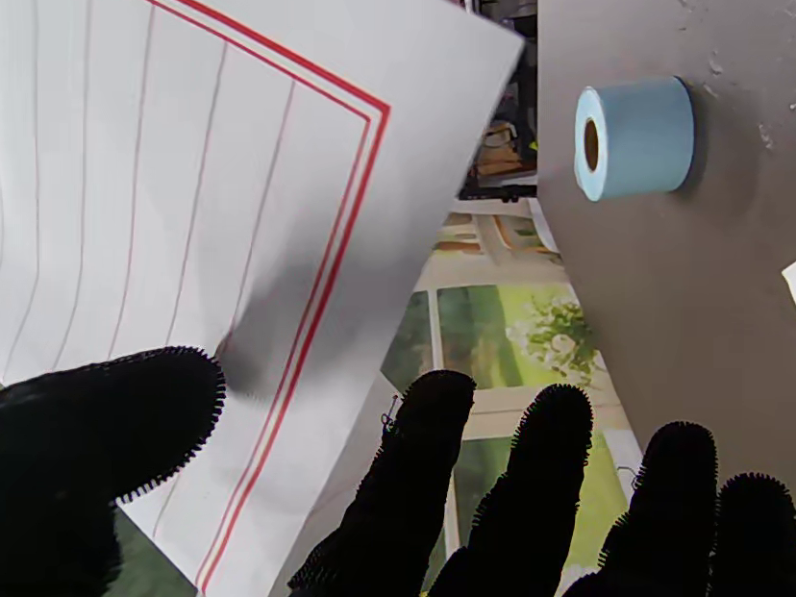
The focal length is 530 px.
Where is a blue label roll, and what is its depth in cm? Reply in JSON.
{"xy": [633, 139], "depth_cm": 37.0}
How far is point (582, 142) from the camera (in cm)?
42.5
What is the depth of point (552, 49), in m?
0.74
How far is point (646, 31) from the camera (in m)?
0.42
